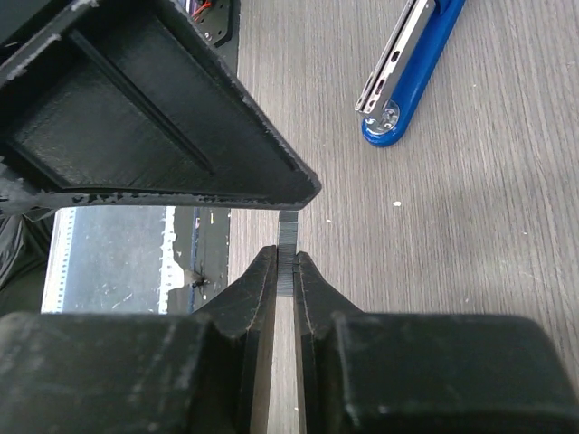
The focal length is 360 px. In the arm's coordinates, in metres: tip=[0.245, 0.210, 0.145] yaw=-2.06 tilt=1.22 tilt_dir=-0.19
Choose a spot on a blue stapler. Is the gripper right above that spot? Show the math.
Blue stapler: pixel (394, 86)
Spot straight below the gripper: (403, 277)
Error right in the image ~ 0.012 m, ignoring height (the point only appears left of the landing spot because of the viewpoint)
Error up in the image ~ 0.137 m
Image right, in the arm's axes = (cos(yaw), sin(yaw)) = (cos(-2.06), sin(-2.06)) = (-0.470, -0.883)
Image up, in the arm's axes = (-sin(yaw), cos(yaw)) = (0.883, -0.470)
Move = error right * image right + error up * image up = 0.012 * (-0.470, -0.883) + 0.137 * (0.883, -0.470) = (0.115, -0.075) m
Goal = tip + move = (0.245, 0.210) + (0.115, -0.075) = (0.360, 0.135) m
Length of the move = sqrt(0.115**2 + (-0.075)**2) = 0.137 m
Lined up (within 0.02 m)? 0.137 >= 0.02, so no
